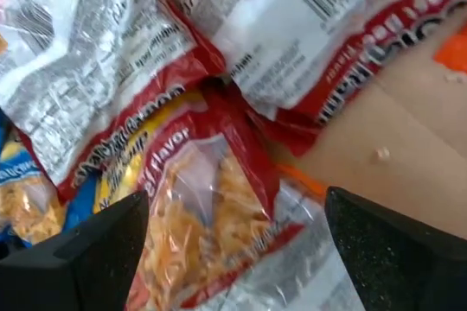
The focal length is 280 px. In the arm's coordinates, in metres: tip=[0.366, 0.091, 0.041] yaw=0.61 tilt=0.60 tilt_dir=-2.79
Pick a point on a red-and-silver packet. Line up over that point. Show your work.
Red-and-silver packet: pixel (212, 194)
Spot straight below the gripper: (254, 193)
Gap right in the image ~ -0.016 m
Gap up in the image ~ -0.001 m
Image right, in the arm's axes = (cos(yaw), sin(yaw)) = (cos(0.61), sin(0.61)) = (0.820, 0.573)
Image up, in the arm's axes = (-sin(yaw), cos(yaw)) = (-0.573, 0.820)
Move = gap right * image right + gap up * image up = -0.016 * (0.820, 0.573) + (-0.001) * (-0.573, 0.820) = (-0.013, -0.010) m
New position = tip + move = (0.366, 0.091) + (-0.013, -0.010) = (0.353, 0.081) m
Distance to move = sqrt((-0.013)**2 + (-0.010)**2) = 0.016 m
Lined up before moving (within 0.02 m)? 0.016 < 0.02, so yes
